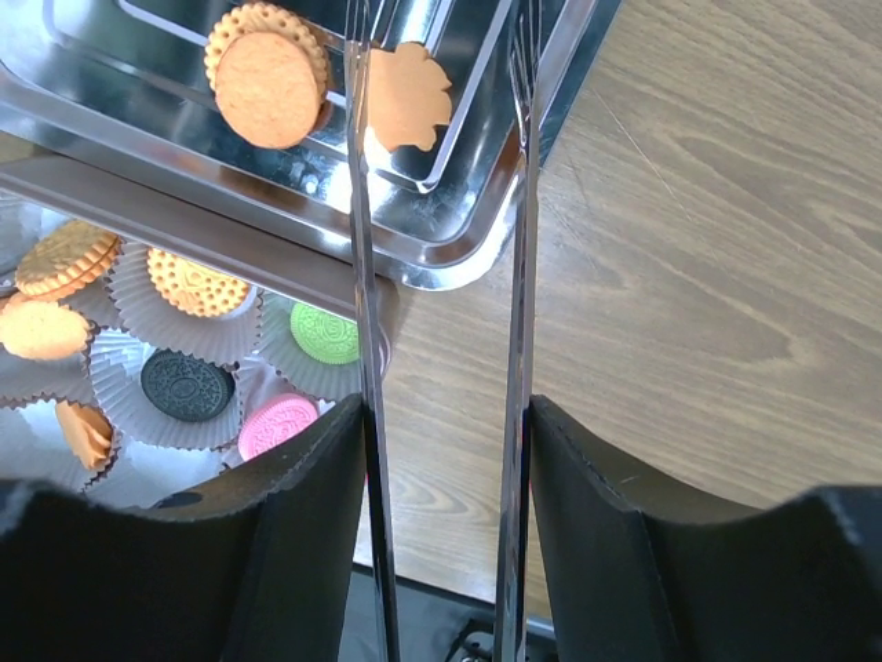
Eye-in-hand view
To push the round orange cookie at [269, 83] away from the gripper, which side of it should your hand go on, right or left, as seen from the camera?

Right

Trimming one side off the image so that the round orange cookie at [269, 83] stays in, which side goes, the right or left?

Right

